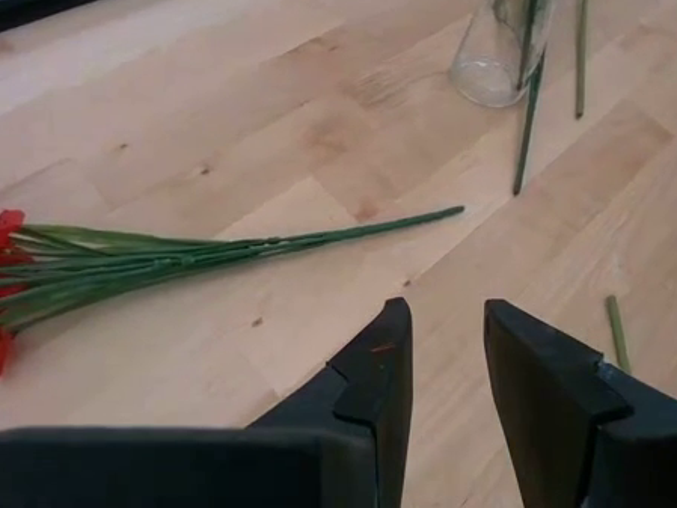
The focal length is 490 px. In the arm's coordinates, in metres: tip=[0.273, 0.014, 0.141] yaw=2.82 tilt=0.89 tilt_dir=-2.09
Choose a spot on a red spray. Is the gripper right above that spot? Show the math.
Red spray: pixel (3, 252)
Going straight down, the gripper lands at: (347, 430)
Error right in the image ≈ -0.170 m
Error up in the image ≈ 0.070 m
Image right, in the arm's axes = (cos(yaw), sin(yaw)) = (cos(2.82), sin(2.82)) = (-0.949, 0.316)
Image up, in the arm's axes = (-sin(yaw), cos(yaw)) = (-0.316, -0.949)
Move = error right * image right + error up * image up = -0.170 * (-0.949, 0.316) + 0.070 * (-0.316, -0.949) = (0.139, -0.120) m
Target = tip + move = (0.273, 0.014) + (0.139, -0.120) = (0.412, -0.106) m
Length of the move = sqrt(0.139^2 + (-0.120)^2) = 0.184 m
Lined up (within 0.02 m)? 0.184 >= 0.02, so no
